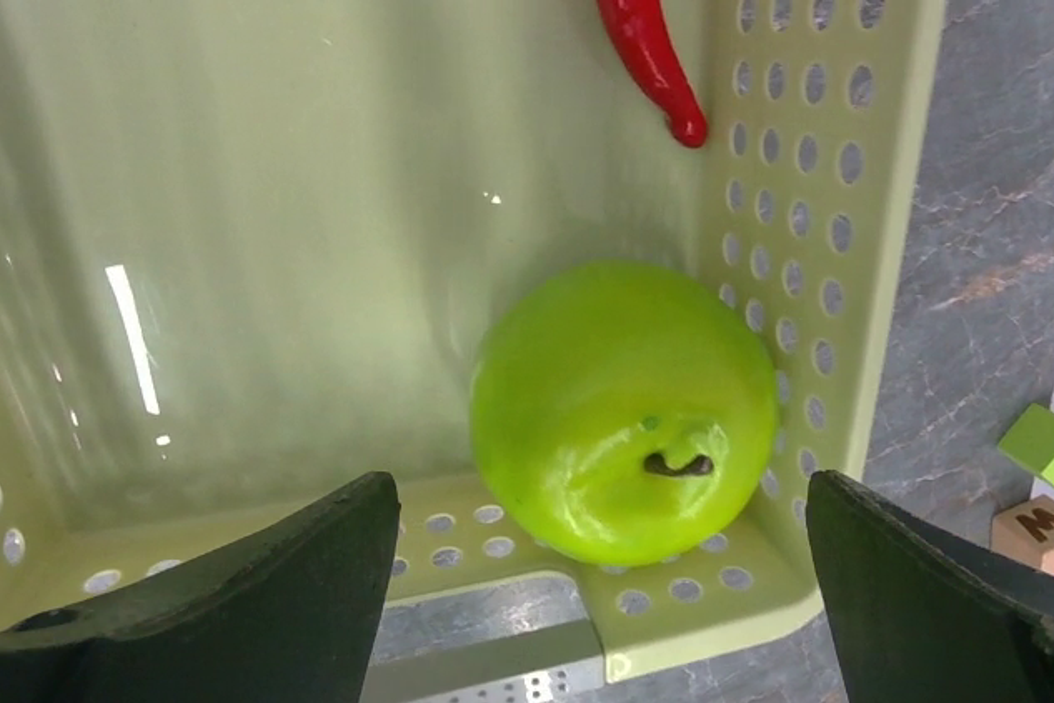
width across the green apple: 7.6 centimetres
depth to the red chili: 18.5 centimetres
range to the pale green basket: 18.0 centimetres
